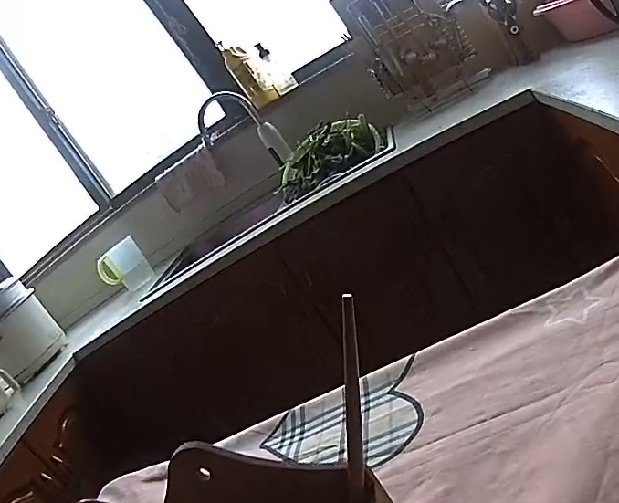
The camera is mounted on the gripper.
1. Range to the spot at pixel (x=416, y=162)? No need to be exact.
125 centimeters
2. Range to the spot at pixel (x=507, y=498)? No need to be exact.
33 centimeters
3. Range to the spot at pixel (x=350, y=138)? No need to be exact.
149 centimeters
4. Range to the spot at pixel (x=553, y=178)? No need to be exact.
121 centimeters
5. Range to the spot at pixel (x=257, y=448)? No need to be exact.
57 centimeters
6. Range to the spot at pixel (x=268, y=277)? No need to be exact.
139 centimeters
